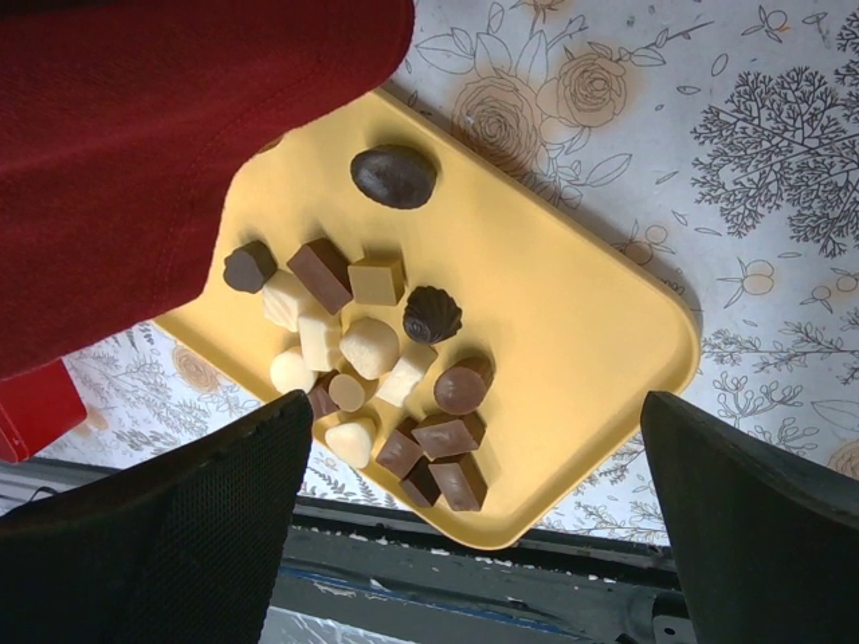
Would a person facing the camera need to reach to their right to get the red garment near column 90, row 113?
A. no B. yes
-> B
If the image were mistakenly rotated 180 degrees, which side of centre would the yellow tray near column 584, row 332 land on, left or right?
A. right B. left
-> B
